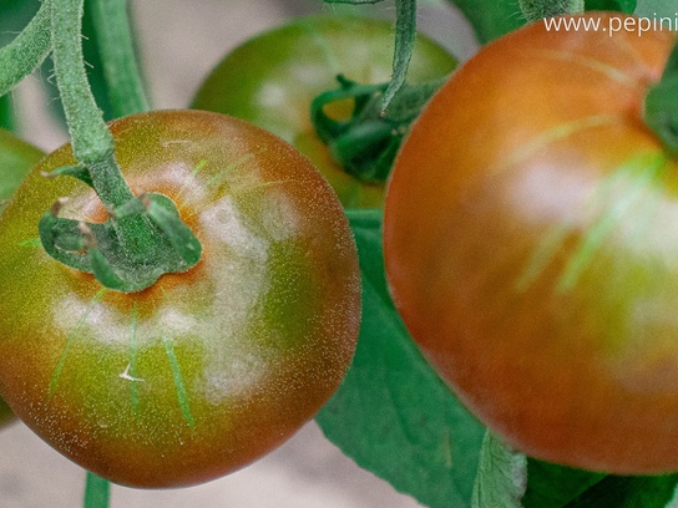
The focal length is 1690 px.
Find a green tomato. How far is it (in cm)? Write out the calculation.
Pixel: (186, 324)
Opposite edges: (14, 409), (339, 206)
Span in the image = √((339 - 14)² + (409 - 206)²) = 383 px
Real span ≈ 6.2 cm
Distance from the camera = focal length · real span / span in the image = 1690 · 6.2 / 383 = 27.4 cm
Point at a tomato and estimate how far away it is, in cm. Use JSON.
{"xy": [613, 259], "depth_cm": 22.1}
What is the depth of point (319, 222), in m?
0.277
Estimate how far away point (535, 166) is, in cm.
22.4
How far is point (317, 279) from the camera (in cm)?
27.3
